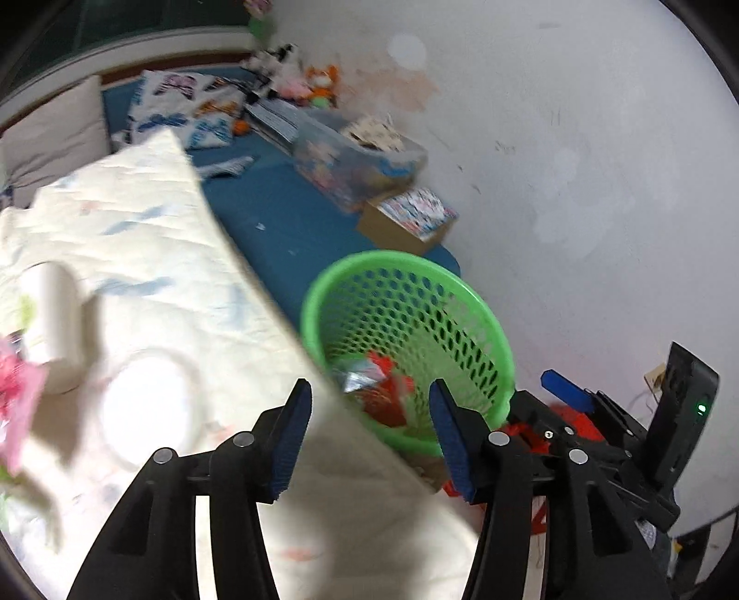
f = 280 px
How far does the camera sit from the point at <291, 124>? Approximately 96.8 cm.
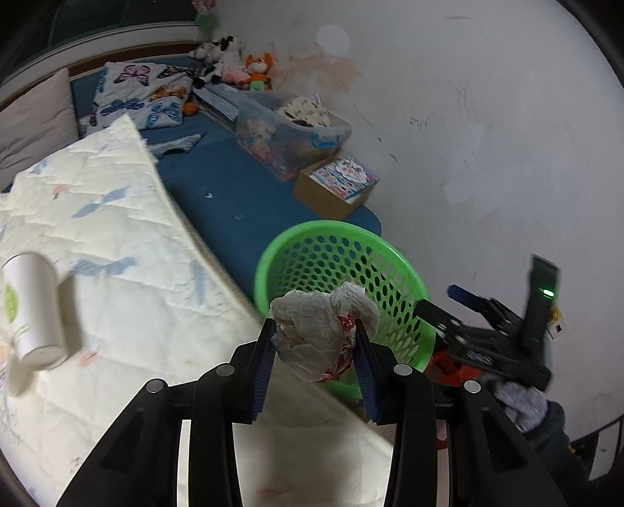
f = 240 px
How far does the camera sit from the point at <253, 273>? Approximately 60.4 cm.
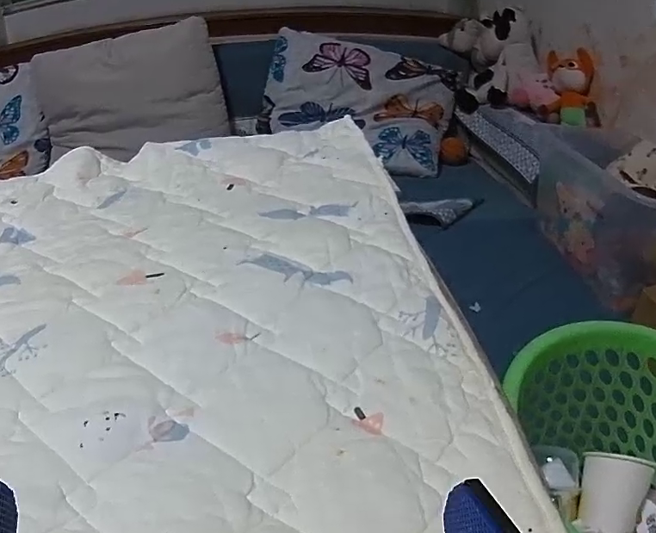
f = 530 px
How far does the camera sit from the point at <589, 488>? Approximately 39.1 cm.
